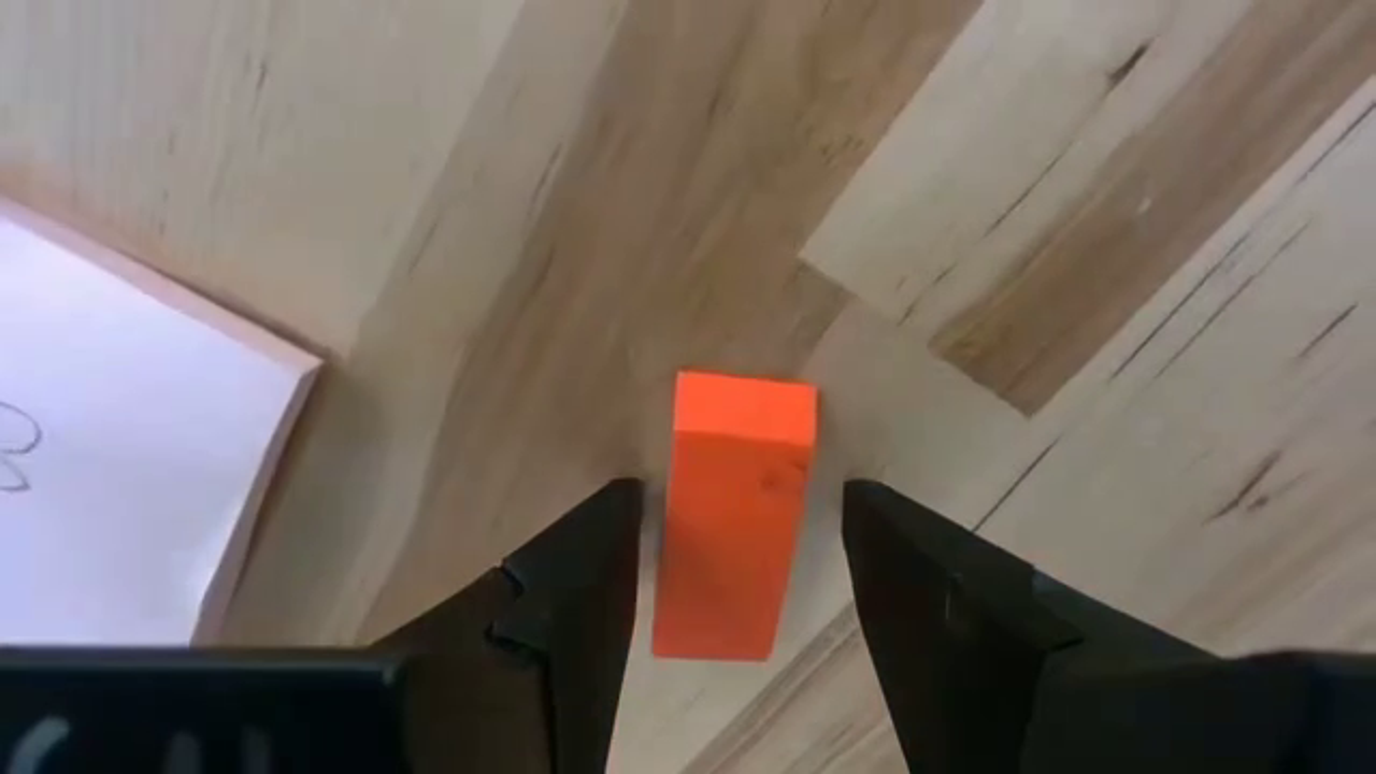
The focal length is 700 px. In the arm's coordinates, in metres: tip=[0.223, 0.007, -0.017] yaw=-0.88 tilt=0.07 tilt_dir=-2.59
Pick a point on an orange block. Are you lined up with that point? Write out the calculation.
Orange block: at (734, 517)
Where the gripper would land: (756, 514)
Gap right in the image ≈ -0.004 m
Gap up in the image ≈ 0.005 m
Image right, in the arm's axes = (cos(yaw), sin(yaw)) = (cos(-0.88), sin(-0.88)) = (0.637, -0.771)
Image up, in the arm's axes = (-sin(yaw), cos(yaw)) = (0.771, 0.637)
Move = gap right × image right + gap up × image up = -0.004 × (0.637, -0.771) + 0.005 × (0.771, 0.637) = (0.001, 0.006) m
Goal = tip + move = (0.223, 0.007) + (0.001, 0.006) = (0.224, 0.013) m
Distance to move = √(0.001² + 0.006²) = 0.006 m
Lined up (within 0.02 m)? 0.006 < 0.02, so yes
